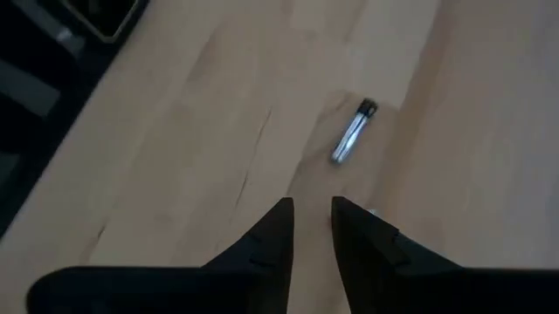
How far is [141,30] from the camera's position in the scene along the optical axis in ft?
0.658

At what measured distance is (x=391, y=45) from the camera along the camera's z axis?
0.616 ft

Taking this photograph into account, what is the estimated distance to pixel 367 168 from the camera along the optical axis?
0.168 meters

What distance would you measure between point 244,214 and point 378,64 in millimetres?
128

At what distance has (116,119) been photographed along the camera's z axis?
0.185m

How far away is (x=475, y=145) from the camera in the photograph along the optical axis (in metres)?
0.168

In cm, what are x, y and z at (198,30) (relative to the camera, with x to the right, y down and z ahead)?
(-5.8, -9.0, 19.8)

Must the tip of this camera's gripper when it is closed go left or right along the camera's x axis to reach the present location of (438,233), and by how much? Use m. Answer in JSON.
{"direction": "right", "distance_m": 0.077}

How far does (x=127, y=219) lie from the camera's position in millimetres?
168

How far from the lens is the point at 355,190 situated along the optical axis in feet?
0.543

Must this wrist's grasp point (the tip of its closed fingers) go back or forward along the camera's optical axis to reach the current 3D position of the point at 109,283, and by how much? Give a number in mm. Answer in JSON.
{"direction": "back", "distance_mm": 73}

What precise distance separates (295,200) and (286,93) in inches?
2.69

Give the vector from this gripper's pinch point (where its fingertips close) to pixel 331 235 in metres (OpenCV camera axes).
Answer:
(0.017, 0.025, 0.051)

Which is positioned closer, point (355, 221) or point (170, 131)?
point (355, 221)

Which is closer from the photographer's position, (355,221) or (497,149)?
(355,221)

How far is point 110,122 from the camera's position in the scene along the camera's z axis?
184 millimetres

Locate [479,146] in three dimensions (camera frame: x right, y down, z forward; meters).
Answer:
(0.118, -0.007, 0.168)

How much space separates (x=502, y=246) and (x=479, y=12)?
0.500ft

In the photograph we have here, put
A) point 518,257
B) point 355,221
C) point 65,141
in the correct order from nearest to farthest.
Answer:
point 355,221 → point 518,257 → point 65,141

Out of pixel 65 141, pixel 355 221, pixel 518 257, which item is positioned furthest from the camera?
pixel 65 141

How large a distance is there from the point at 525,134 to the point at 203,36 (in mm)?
214

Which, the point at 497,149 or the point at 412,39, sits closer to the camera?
the point at 497,149

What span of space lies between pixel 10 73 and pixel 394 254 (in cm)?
24.6

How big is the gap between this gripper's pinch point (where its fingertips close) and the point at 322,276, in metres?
0.066

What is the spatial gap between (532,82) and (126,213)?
0.863ft

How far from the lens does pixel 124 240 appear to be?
165mm

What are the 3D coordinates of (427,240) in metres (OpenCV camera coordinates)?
(0.081, 0.045, 0.157)
